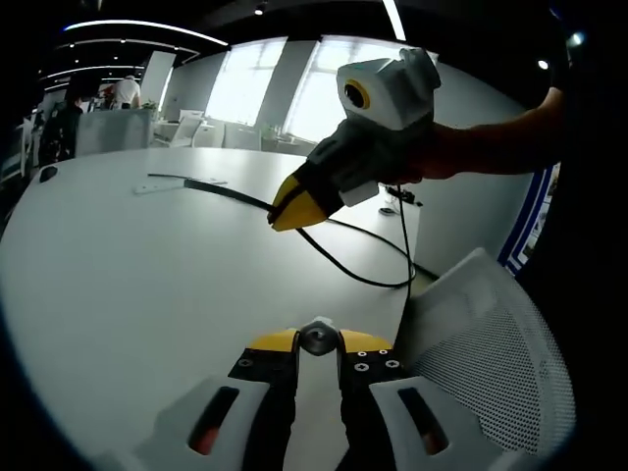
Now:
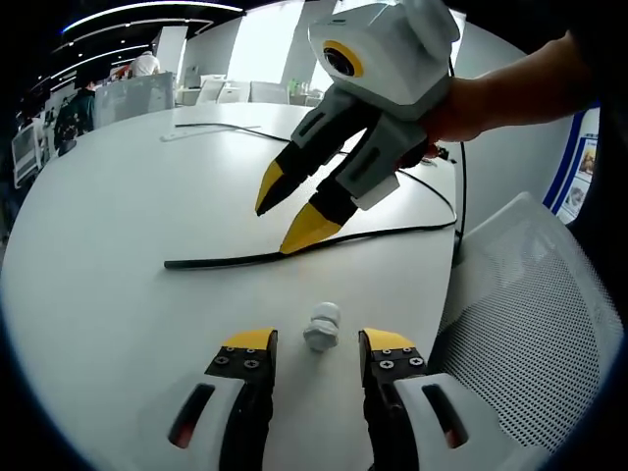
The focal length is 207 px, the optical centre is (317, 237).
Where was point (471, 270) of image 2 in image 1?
[421, 327]
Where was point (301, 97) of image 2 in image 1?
[273, 141]
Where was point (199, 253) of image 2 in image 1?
[169, 326]
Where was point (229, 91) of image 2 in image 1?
[205, 129]
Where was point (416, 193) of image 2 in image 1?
[373, 252]
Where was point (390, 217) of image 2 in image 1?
[341, 284]
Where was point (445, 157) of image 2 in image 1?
[411, 201]
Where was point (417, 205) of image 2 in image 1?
[372, 266]
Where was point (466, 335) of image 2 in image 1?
hidden
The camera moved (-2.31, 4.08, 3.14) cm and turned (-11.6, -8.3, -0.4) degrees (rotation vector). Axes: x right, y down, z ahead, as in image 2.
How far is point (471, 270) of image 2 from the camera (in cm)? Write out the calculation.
In image 1: (421, 327)
Lens distortion: too large to triangulate
Depth ≈ 24.5 cm
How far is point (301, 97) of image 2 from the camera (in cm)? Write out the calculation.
In image 1: (273, 141)
Lens distortion: too large to triangulate
Depth ≈ 238.1 cm
